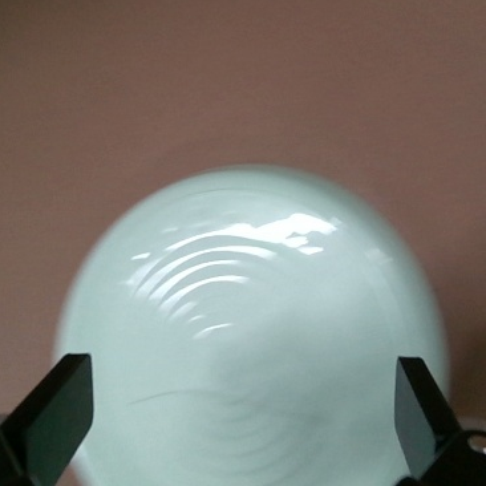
Question: How far is the fingertip position from the pale mint-green plate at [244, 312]?
Answer: 0.065 meters

